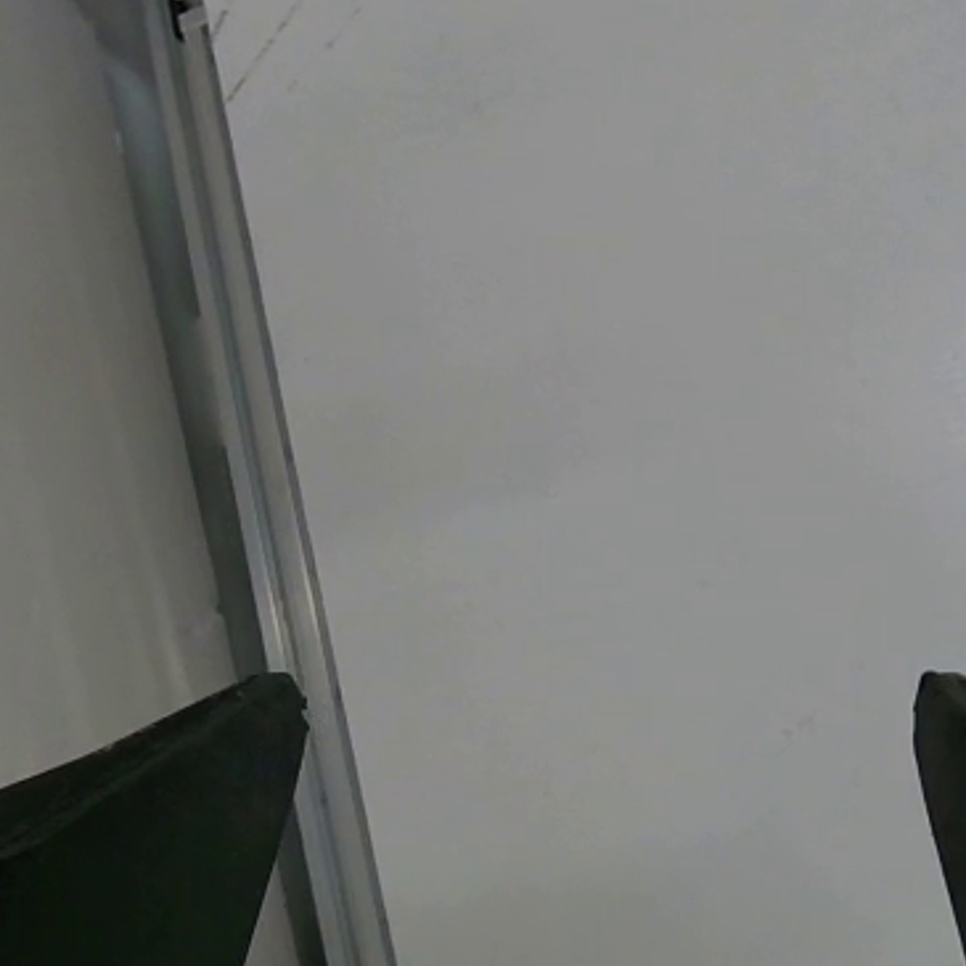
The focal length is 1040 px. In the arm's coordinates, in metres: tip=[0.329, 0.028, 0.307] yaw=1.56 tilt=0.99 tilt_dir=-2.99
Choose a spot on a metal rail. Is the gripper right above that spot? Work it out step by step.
Metal rail: at (263, 543)
Going straight down, the gripper lands at: (795, 678)
Gap right in the picture ~ -0.263 m
Gap up in the picture ~ 0.068 m
Picture right, in the arm's axes = (cos(yaw), sin(yaw)) = (cos(1.56), sin(1.56)) = (0.011, 1.000)
Picture up, in the arm's axes = (-sin(yaw), cos(yaw)) = (-1.000, 0.011)
Move = gap right * picture right + gap up * picture up = -0.263 * (0.011, 1.000) + 0.068 * (-1.000, 0.011) = (-0.071, -0.262) m
Goal = tip + move = (0.329, 0.028) + (-0.071, -0.262) = (0.258, -0.234) m
Length of the move = sqrt((-0.071)**2 + (-0.262)**2) = 0.271 m
Lined up (within 0.02 m)? 0.271 >= 0.02, so no
